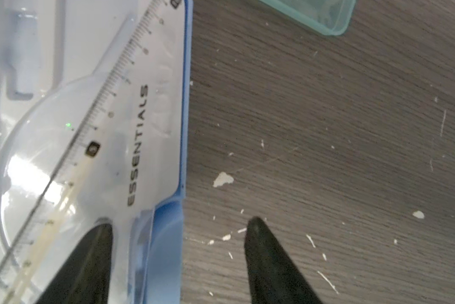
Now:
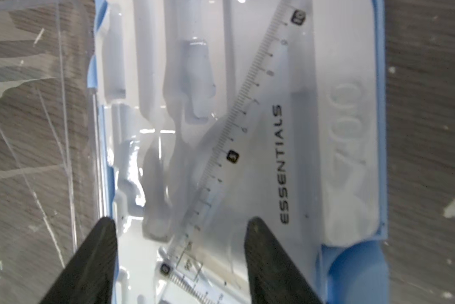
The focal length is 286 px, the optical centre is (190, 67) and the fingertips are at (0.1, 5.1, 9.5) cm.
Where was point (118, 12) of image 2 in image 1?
out of view
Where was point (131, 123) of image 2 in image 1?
out of view
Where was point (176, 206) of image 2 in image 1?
out of view
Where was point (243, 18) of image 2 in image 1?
out of view
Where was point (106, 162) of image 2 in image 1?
out of view
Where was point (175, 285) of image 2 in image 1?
out of view
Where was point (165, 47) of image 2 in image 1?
out of view
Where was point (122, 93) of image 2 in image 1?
out of view
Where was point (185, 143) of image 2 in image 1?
[4, 120]
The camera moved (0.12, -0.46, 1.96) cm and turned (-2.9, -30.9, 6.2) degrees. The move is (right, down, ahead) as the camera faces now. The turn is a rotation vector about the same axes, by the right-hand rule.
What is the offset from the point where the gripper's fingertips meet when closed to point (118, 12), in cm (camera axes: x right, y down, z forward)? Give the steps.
Match in image 1: out of view, so can't triangulate
Depth by eye ≈ 11.1 cm
Right of the camera = (x − centre x) × depth ÷ focal length = (118 − 190) × 11.1 ÷ 286 = -2.8 cm
Down from the camera = (y − centre y) × depth ÷ focal length = (12 − 67) × 11.1 ÷ 286 = -2.1 cm
From the fingertips = (right, down, depth) − fingertips = (-2.8, -2.1, 11.1) − (0.1, 5.1, 9.5) = (-2.9, -7.2, 1.6) cm
Between the fingers? no
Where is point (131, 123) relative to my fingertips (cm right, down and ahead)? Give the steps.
Match in image 1: out of view, so can't triangulate
Depth by eye ≈ 11.1 cm
Right of the camera ≈ -2.3 cm
Down from the camera ≈ 2.0 cm
From the fingertips = (right, down, depth) − fingertips = (-2.3, 2.0, 11.1) − (0.1, 5.1, 9.5) = (-2.4, -3.1, 1.6) cm
Between the fingers? no
